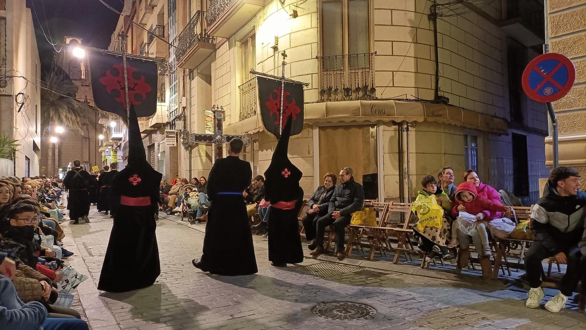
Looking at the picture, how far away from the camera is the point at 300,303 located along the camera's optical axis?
4863mm

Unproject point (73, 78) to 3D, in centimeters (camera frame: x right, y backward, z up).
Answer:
(-2761, -5128, 1091)

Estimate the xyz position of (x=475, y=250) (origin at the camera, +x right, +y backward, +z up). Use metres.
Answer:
(2.78, -6.25, -1.31)

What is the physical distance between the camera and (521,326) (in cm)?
405

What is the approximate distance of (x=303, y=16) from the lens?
11828 mm

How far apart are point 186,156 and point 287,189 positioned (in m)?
15.0

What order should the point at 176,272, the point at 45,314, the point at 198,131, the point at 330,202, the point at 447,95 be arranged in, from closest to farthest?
1. the point at 45,314
2. the point at 176,272
3. the point at 330,202
4. the point at 447,95
5. the point at 198,131

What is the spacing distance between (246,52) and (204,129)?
219 inches

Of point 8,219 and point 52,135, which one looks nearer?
point 8,219

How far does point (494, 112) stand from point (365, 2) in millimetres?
5991

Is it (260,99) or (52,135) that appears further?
(52,135)

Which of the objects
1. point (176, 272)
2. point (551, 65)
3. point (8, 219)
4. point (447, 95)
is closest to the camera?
point (8, 219)

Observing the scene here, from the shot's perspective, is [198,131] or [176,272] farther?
[198,131]

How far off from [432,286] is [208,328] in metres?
3.14

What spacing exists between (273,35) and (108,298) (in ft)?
31.5

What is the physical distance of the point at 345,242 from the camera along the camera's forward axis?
910 centimetres

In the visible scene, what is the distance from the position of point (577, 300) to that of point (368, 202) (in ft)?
15.1

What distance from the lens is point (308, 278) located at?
6.11 meters

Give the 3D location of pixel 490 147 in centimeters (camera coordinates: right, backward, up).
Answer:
(641, -1323, 58)

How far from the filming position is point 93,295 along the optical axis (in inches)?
210

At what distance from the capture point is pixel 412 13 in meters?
11.1

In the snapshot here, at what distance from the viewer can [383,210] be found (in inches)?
315

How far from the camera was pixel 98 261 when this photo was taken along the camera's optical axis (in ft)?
24.5
